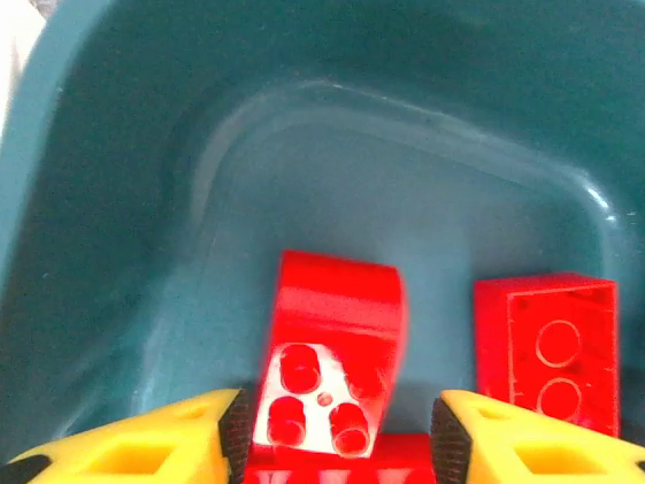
I need to move sideways to line up with the red lego at x=545, y=328, and the move is 5.3cm right.
The forward offset of the red lego at x=545, y=328 from the gripper's fingertips along the tool axis is 2.7cm.
